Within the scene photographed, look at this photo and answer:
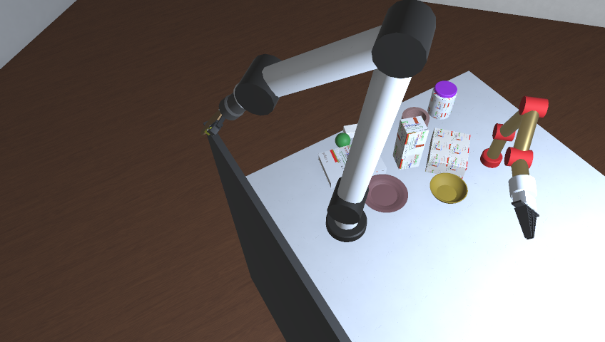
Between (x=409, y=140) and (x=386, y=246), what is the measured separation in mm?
352

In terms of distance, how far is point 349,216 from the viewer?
1266 mm

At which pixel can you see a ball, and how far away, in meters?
(342, 140), 1.568 meters

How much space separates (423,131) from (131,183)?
1805 millimetres

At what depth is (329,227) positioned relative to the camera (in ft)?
4.502

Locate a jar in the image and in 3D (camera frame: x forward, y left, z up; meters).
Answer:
(442, 100), at (1.596, -0.513, 0.260)

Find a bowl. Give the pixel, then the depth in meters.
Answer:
[448, 188], 1.482 meters

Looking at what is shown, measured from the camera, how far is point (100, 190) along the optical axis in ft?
8.260

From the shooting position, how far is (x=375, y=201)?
146.1cm

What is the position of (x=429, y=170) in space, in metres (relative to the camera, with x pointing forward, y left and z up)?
(1.522, -0.444, 0.001)

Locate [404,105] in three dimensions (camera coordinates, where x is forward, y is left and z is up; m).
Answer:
(1.733, -0.406, 0.259)

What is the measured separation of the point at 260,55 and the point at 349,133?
644 mm

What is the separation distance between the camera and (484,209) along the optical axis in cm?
143.2

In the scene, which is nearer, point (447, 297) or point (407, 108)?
point (447, 297)

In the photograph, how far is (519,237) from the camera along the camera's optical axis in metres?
1.366

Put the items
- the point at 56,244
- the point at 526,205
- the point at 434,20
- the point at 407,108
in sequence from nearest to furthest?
the point at 434,20, the point at 526,205, the point at 407,108, the point at 56,244

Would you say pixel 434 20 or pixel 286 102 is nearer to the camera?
pixel 434 20

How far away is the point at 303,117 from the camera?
281.5cm

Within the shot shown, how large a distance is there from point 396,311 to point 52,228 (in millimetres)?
1985

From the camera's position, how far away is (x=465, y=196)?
142.4 cm

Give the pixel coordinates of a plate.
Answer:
(386,194)
